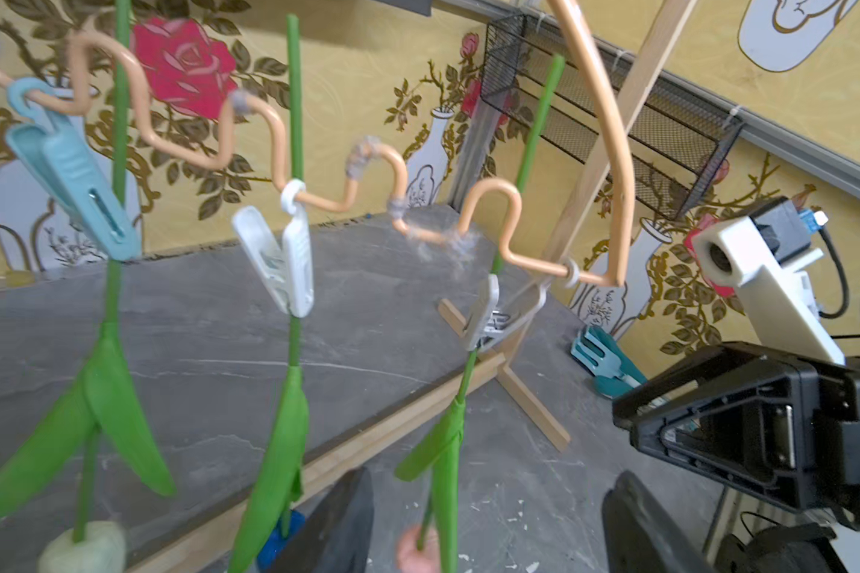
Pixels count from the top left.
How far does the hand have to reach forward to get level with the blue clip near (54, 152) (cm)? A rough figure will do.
10 centimetres
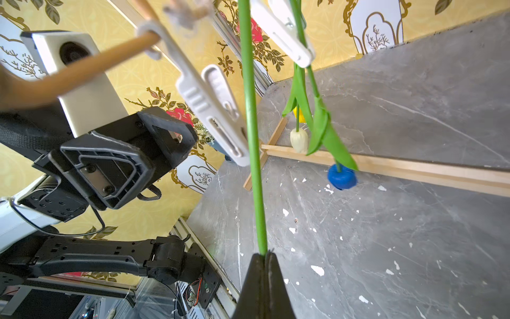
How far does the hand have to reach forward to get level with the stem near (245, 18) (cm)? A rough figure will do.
2 centimetres
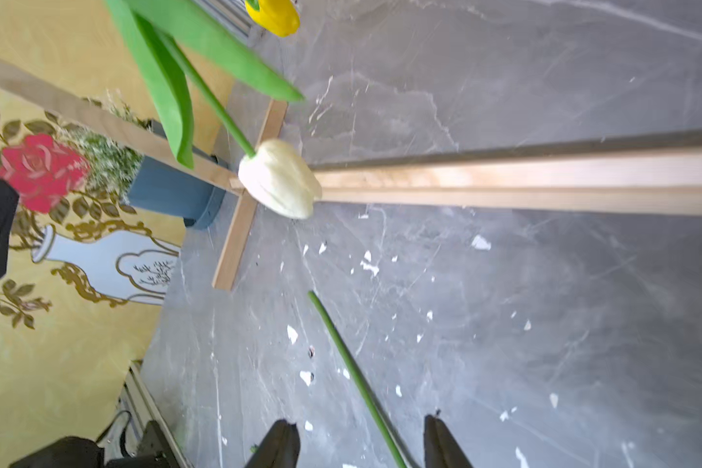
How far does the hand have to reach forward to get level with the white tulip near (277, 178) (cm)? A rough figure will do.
14 centimetres
